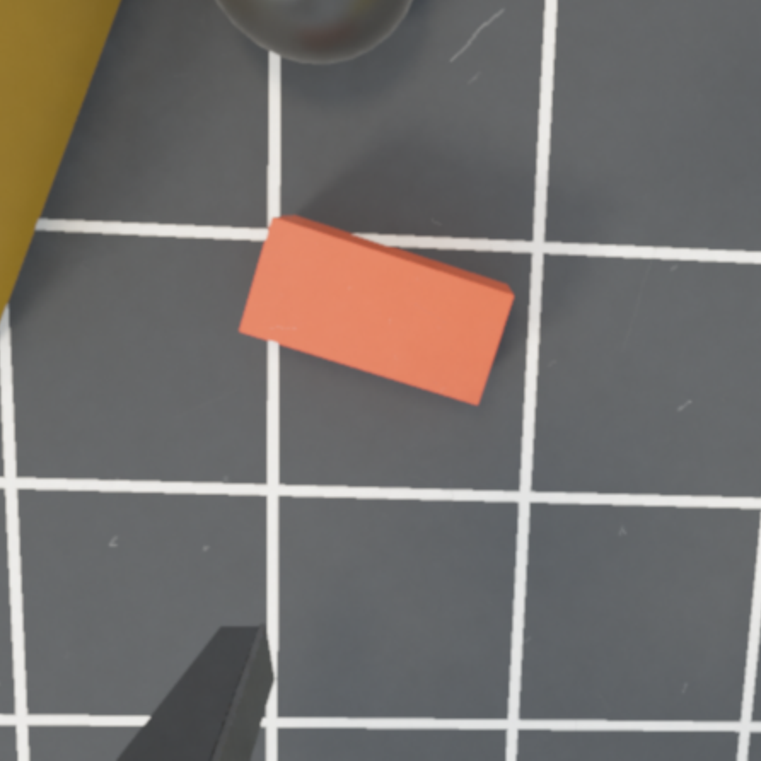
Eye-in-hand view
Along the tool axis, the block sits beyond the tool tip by 6.6 centimetres.
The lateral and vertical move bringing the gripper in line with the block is 3.6 centimetres to the left and 2.3 centimetres up.
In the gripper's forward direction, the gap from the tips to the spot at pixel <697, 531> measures 7.7 centimetres.
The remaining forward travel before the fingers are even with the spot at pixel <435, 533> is 7.4 centimetres.
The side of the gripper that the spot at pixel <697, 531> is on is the right.
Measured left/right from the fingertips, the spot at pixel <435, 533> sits 2.7 centimetres to the left.
